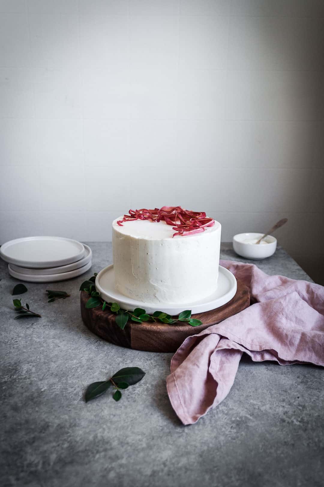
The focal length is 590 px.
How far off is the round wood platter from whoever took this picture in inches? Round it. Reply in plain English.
From where the picture was taken, the round wood platter is about 36 inches away.
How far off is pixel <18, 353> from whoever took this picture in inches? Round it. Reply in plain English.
From where the picture was taken, pixel <18, 353> is about 36 inches away.
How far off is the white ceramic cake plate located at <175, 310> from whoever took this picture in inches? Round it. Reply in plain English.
From where the picture was taken, the white ceramic cake plate located at <175, 310> is about 37 inches away.
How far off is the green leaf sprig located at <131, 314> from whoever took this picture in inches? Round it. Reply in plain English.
From where the picture was taken, the green leaf sprig located at <131, 314> is about 37 inches away.
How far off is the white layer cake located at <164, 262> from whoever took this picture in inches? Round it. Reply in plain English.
From where the picture was taken, the white layer cake located at <164, 262> is about 37 inches away.
